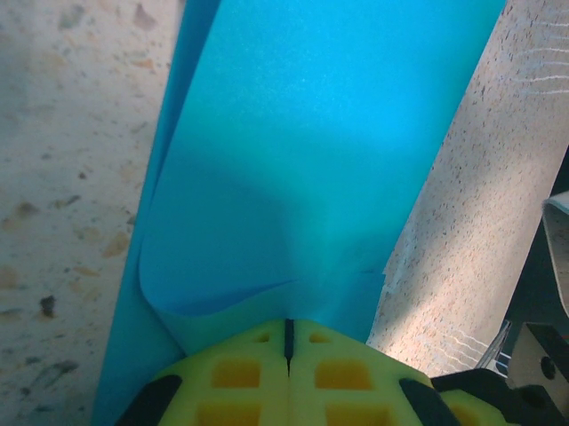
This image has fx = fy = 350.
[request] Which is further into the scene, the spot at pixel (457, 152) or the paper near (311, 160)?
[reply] The spot at pixel (457, 152)
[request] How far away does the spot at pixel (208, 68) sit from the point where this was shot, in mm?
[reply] 56 millimetres
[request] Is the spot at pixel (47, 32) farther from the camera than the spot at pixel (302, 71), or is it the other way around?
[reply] The spot at pixel (302, 71)
